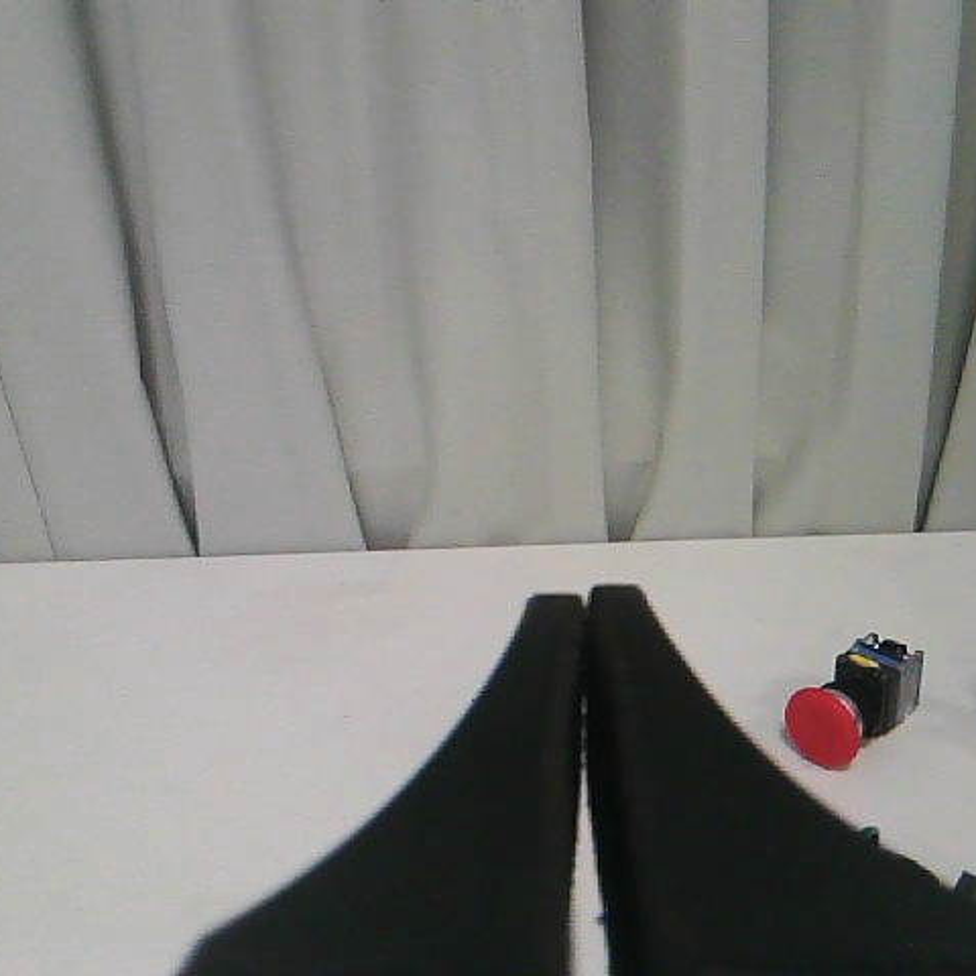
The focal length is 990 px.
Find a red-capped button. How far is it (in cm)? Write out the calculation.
Position in the image: (822, 722)
Opposite edges: (823, 690), (823, 765)
Size in pixels = 765 - 690 = 75 px
Physical size ≈ 3.7 cm
Distance from the camera = focal length * physical size / size in pixels = 990 * 3.7 / 75 = 48.8 cm
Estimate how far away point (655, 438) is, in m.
0.68
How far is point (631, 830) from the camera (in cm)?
7.3
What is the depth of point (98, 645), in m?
0.60
